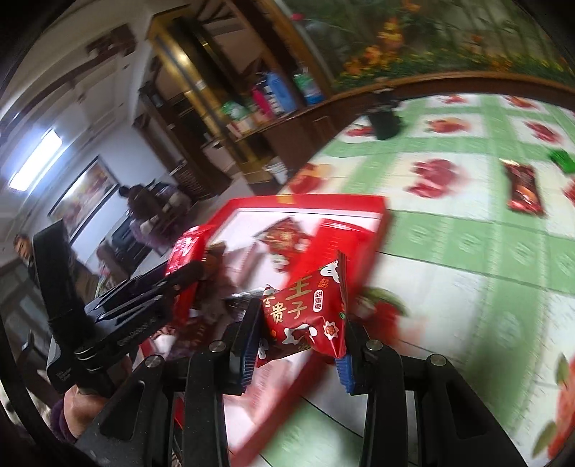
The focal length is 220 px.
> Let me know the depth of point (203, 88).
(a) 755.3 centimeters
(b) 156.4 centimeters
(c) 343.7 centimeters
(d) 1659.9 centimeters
b
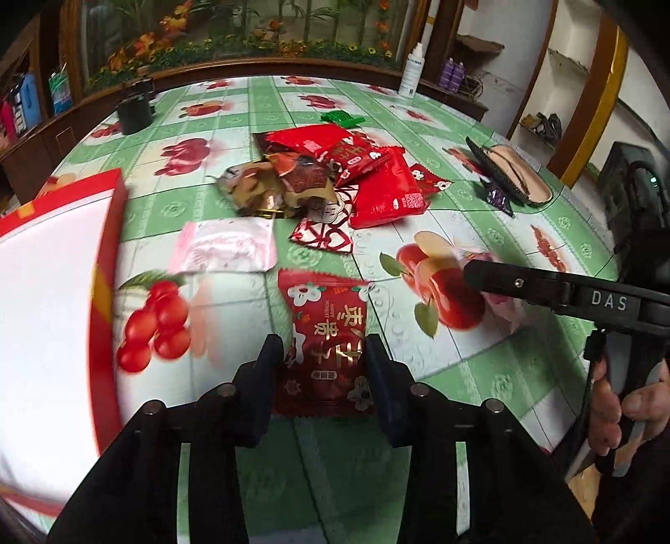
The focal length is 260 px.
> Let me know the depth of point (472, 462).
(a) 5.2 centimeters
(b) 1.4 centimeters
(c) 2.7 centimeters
a
